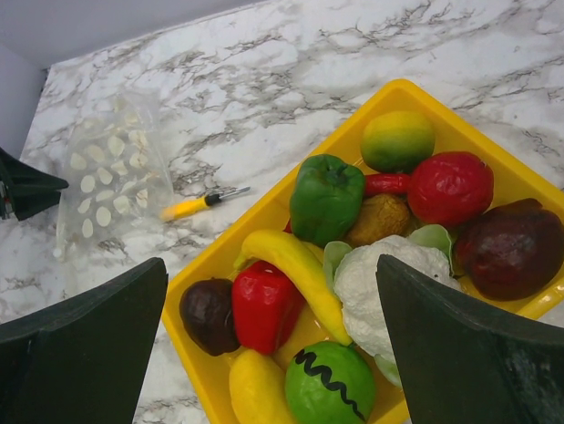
Q: What's the range from the camera to the spot at pixel column 52, row 108 in centimeters?
A: 75cm.
Q: What distance separates the yellow tray located at column 264, row 208 from the camera in centimeters?
A: 39cm.
Q: How far away does the spot at pixel column 275, row 317 sit from the point where this was shot in centimeters?
A: 35cm.
Q: Depth check: which is nearer the camera, the spot at pixel column 149, row 383 or the spot at pixel column 268, row 370?
A: The spot at pixel column 268, row 370.
Q: Straight-line distance, the yellow tray located at column 264, row 208 to the spot at pixel column 50, row 36 in centimeters?
A: 67cm.
Q: Give the depth of the spot at pixel column 34, row 134 relative to the camera. Measure in centimeters.
A: 75cm.
Q: How far back from the spot at pixel column 249, row 8 is the spot at pixel column 50, row 36 along the optical axis in centimeters?
A: 14cm.
